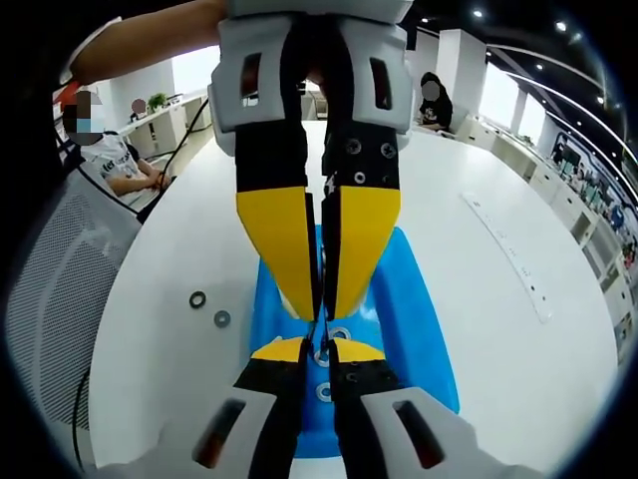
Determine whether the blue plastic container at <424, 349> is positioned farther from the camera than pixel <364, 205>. yes
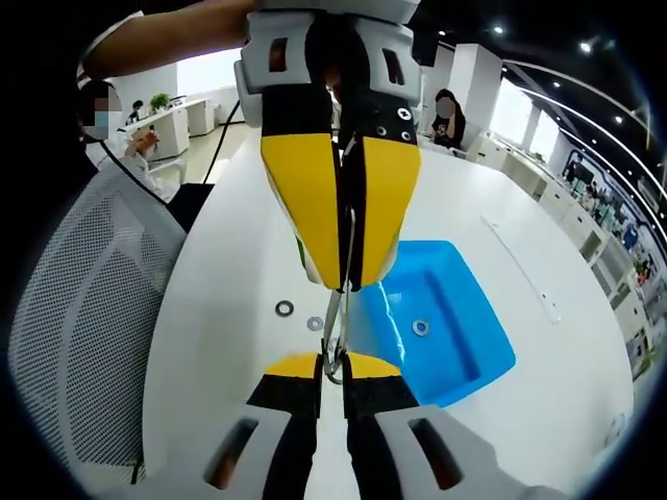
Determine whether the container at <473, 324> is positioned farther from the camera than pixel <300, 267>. no
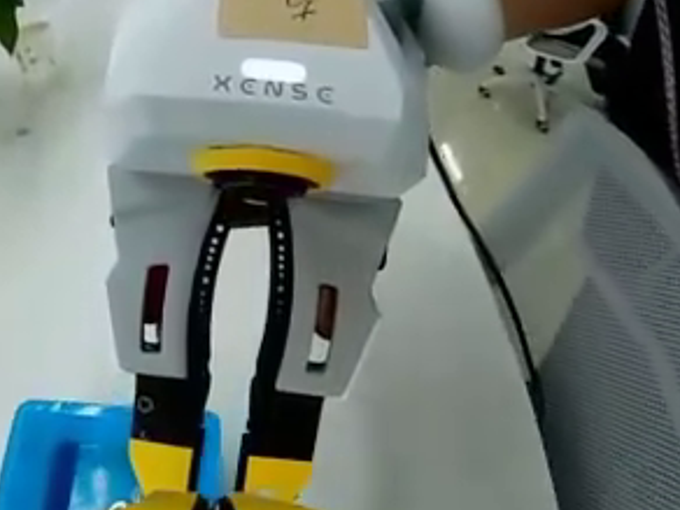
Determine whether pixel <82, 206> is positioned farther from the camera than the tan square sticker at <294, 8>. yes
